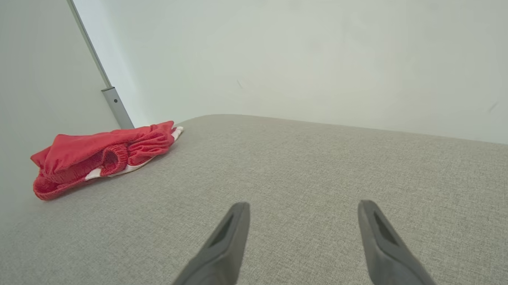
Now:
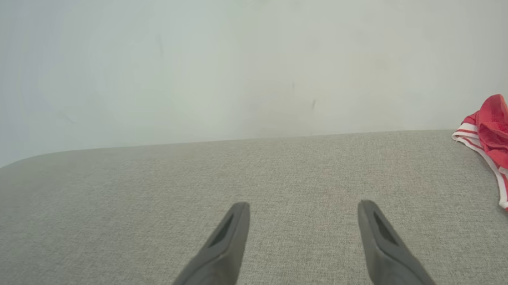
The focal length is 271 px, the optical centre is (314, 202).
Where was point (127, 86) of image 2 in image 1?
[306, 66]
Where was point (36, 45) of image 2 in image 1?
[237, 19]
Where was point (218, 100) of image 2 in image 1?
[389, 89]
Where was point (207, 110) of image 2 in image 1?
[374, 98]
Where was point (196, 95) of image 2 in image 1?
[368, 82]
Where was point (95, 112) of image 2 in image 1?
[269, 85]
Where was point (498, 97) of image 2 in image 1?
out of view
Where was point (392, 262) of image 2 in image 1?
on the gripper
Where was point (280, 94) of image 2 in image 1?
[459, 92]
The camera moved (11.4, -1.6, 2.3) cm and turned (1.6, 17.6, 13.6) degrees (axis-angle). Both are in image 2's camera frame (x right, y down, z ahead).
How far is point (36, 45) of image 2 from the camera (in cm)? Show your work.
Same point in image 1: (237, 19)
Lens distortion: too large to triangulate
Depth ≈ 51.4 cm
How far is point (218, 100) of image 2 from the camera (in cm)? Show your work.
Same point in image 1: (389, 89)
Lens distortion: small
Corrected for the turn = (389, 89) rotated by (-1.6, -17.6, -13.6) degrees = (278, 96)
Shift in x = 278 - 218 = 60 px
Pixels from centre = 278 - 314 = -36 px
Depth = (focal length × move right - pixels from centre × move ahead) / shift = (271 × 11.4 - (-36) × 2.3) / 60 = (3089.4 - (-82.8)) / 60 = 3172.2 / 60 = 52.9 cm
